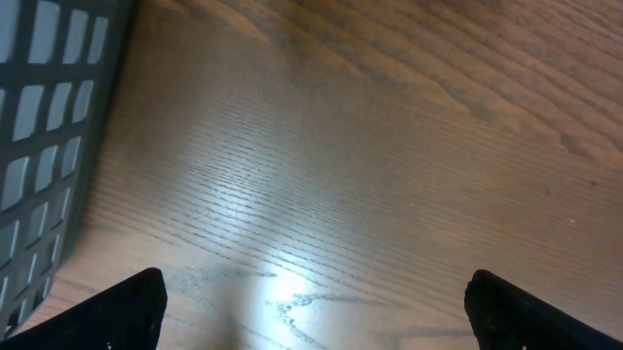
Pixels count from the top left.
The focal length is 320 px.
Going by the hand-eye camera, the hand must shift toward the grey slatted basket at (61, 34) up.
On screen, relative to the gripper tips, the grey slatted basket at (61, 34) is higher.
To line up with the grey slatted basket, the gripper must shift left.
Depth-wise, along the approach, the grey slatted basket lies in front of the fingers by 86 mm.
